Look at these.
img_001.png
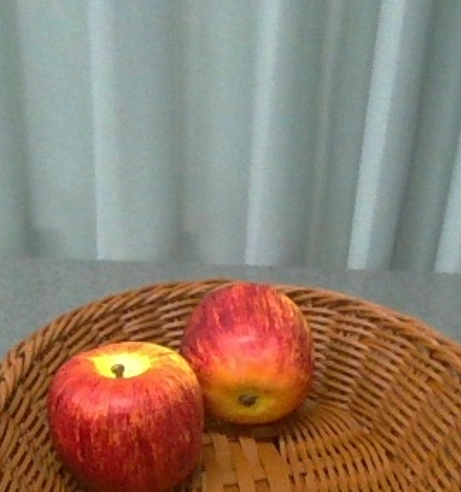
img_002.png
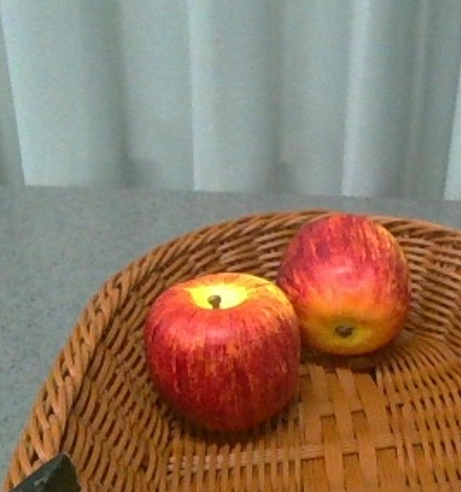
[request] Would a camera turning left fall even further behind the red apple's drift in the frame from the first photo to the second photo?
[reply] yes
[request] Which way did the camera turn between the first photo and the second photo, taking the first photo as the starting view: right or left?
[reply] left
